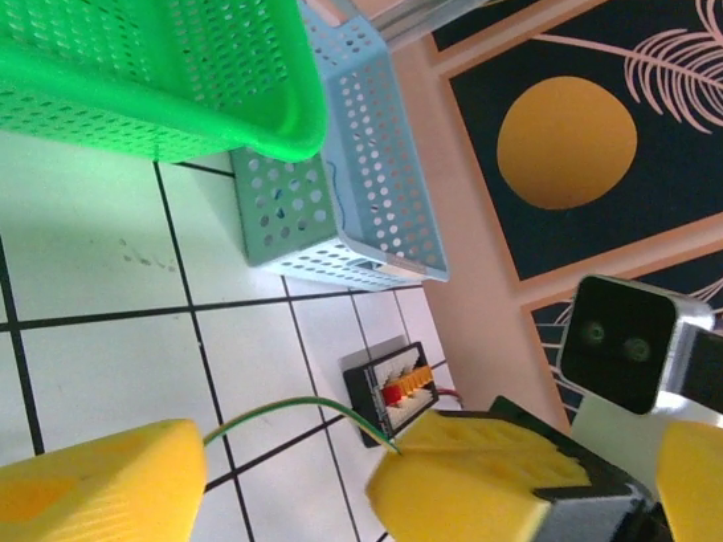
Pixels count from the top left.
To center the green basket @ (154, 47) on the tool axis, the gripper moves 0.185 m to the left and 0.043 m up.
In the pointing direction, the distance still to close between the jaws and the light blue basket @ (315, 219) is 0.258 m.
The fingertips would draw even with the green basket @ (154, 47) after a forward move of 0.311 m.
The side of the gripper that the light blue basket @ (315, 219) is on is the left.
